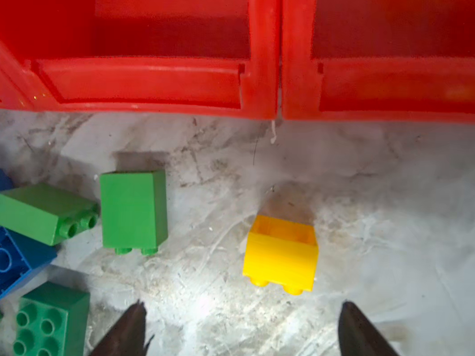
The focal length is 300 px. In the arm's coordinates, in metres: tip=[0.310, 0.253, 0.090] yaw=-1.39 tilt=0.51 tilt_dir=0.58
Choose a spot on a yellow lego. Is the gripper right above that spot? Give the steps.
Yellow lego: pixel (280, 259)
Where the gripper would land: (259, 268)
Error right in the picture: about 0.010 m
Error up in the picture: about 0.003 m
Picture right, in the arm's axes = (cos(yaw), sin(yaw)) = (cos(-1.39), sin(-1.39)) = (0.180, -0.984)
Picture up, in the arm's axes = (-sin(yaw), cos(yaw)) = (0.984, 0.180)
Move = error right * picture right + error up * picture up = 0.010 * (0.180, -0.984) + 0.003 * (0.984, 0.180) = (0.005, -0.009) m
New position = tip + move = (0.310, 0.253) + (0.005, -0.009) = (0.315, 0.244) m
Distance to move = sqrt(0.005^2 + (-0.009)^2) = 0.010 m
Lined up (within 0.02 m)? 0.010 < 0.02, so yes
